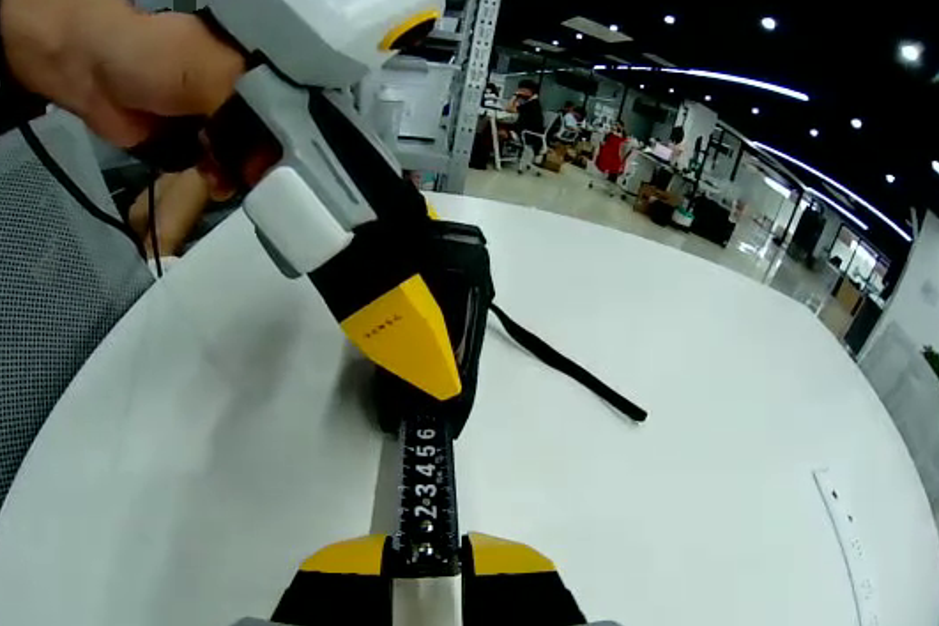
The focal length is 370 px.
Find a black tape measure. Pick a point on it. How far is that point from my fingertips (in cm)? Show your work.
Where the fingertips would meet: at (441, 530), depth ≈ 12.5 cm
Black tape measure: at (428, 540), depth ≈ 11.4 cm
Ahead = object depth − fingertip depth = 11.4 − 12.5 = -1.1 cm
Right of the fingertips ≈ -0.5 cm
Down from the fingertips ≈ -0.2 cm
Straight-line distance = √(ahead² + right² + down²) = √((-1.1)² + (-0.5)² + (-0.2)²) = 1.2 cm
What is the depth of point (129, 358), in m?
0.190
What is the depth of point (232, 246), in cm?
31.3
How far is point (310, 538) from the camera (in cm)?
13.7
